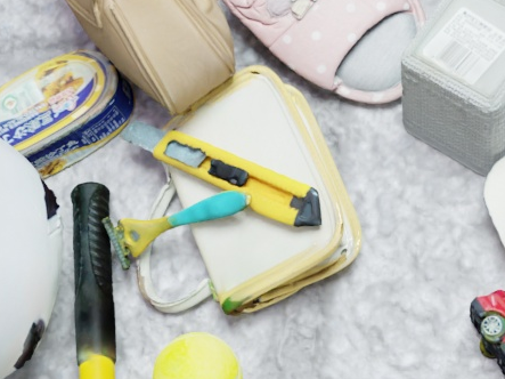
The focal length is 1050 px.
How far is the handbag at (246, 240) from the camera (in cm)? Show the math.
Edge pixels: (248, 66), (246, 313)
True span across the view ≈ 18.9 cm
Span in the image = √((248 - 246)² + (313 - 66)²) = 247 px
Distance from the camera = focal length · true span / span in the image = 1050 · 18.9 / 247 = 80.3 cm
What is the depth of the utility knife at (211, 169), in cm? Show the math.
Edge pixels: (122, 132), (321, 215)
True span across the view ≈ 15.9 cm
Span in the image = √((321 - 122)² + (215 - 132)²) = 216 px
Distance from the camera = focal length · true span / span in the image = 1050 · 15.9 / 216 = 77.3 cm
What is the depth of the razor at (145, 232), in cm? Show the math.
Edge pixels: (108, 235), (248, 203)
True span across the view ≈ 10.6 cm
Span in the image = √((248 - 108)² + (235 - 203)²) = 144 px
Distance from the camera = focal length · true span / span in the image = 1050 · 10.6 / 144 = 77.3 cm
